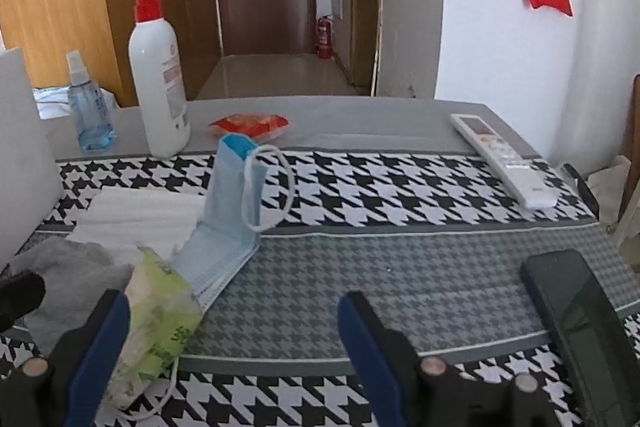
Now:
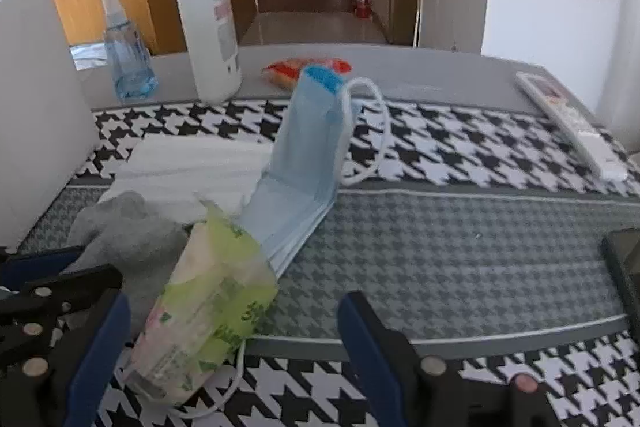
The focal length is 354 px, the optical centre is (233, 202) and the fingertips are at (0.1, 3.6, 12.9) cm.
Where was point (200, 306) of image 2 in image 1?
[138, 328]
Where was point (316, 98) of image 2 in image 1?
[231, 162]
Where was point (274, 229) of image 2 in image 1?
[204, 269]
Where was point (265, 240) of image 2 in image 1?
[195, 278]
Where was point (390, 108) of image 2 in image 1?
[321, 159]
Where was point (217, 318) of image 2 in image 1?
[151, 338]
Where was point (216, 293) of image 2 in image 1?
[150, 318]
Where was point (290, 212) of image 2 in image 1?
[219, 254]
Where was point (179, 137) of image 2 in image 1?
[131, 189]
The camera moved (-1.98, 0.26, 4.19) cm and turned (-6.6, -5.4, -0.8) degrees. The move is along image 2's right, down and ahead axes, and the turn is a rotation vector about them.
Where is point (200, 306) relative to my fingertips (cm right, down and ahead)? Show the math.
Same point in image 1: (138, 328)
Lens distortion: too large to triangulate
Depth ~ 13.5 cm
Right of the camera = (x - centre x) * depth / focal length = (200 - 233) * 13.5 / 354 = -1.3 cm
Down from the camera = (y - centre y) * depth / focal length = (306 - 202) * 13.5 / 354 = 4.0 cm
Offset = (right, down, depth) - fingertips = (-1.3, 4.0, 13.5) - (0.1, 3.6, 12.9) = (-1.4, 0.4, 0.6) cm
Between the fingers? yes
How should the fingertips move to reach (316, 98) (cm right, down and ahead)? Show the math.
Same point in image 1: (231, 162)
Lens distortion: too large to triangulate
Depth ~ 15.7 cm
Right of the camera ~ 3.9 cm
Down from the camera ~ -4.9 cm
Offset = (right, down, depth) - fingertips = (3.9, -4.9, 15.7) - (0.1, 3.6, 12.9) = (3.8, -8.5, 2.8) cm
Between the fingers? no
